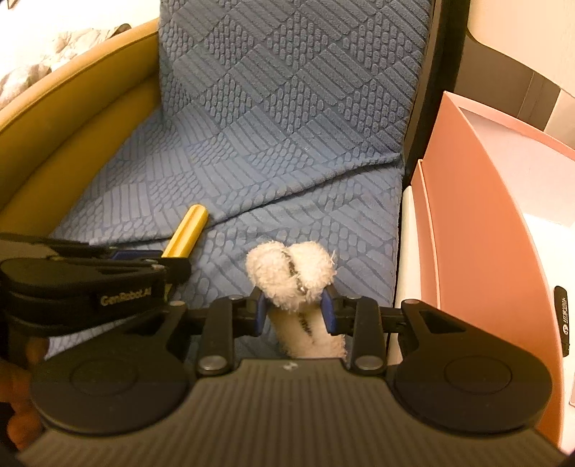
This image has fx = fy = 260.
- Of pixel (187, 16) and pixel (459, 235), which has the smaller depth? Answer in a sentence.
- The nearer one is pixel (459, 235).
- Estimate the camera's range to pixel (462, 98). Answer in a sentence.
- It's roughly 194 millimeters from the lens.
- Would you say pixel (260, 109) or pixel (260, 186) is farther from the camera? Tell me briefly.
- Probably pixel (260, 109).
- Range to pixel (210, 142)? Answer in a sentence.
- I'd estimate 324 millimeters.
